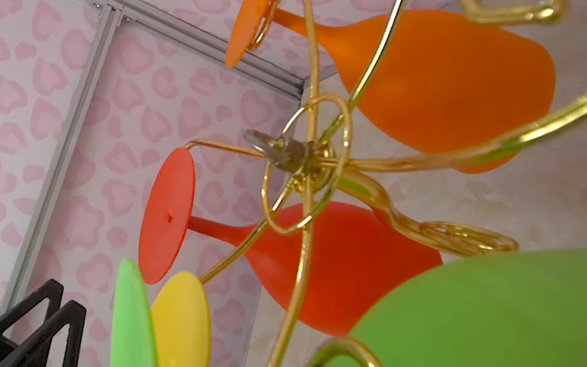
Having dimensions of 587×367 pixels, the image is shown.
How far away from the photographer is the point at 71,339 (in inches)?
12.49

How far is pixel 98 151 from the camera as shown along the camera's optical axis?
2.531 ft

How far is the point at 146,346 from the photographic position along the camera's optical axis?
9.2 centimetres

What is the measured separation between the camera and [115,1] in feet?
2.54

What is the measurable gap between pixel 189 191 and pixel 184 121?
65.5 cm

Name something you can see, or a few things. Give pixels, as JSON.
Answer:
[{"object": "wine glass rack", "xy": [287, 152]}]

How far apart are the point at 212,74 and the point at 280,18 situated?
0.65 metres

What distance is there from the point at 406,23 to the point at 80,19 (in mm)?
671

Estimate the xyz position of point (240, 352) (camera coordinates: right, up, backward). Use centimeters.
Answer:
(-10.3, -28.9, -88.5)

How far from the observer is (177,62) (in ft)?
2.84

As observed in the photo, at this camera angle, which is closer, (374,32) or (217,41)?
(374,32)

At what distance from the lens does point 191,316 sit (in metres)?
0.18

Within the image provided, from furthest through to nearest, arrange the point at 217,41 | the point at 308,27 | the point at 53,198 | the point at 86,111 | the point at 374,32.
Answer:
the point at 217,41
the point at 86,111
the point at 53,198
the point at 374,32
the point at 308,27

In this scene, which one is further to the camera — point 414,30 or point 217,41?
point 217,41

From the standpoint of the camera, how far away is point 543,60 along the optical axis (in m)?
0.31

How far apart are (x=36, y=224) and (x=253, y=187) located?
41.7cm

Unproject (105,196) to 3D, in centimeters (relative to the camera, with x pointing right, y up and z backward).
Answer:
(-33.0, -2.5, -77.3)

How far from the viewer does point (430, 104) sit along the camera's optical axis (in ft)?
0.98
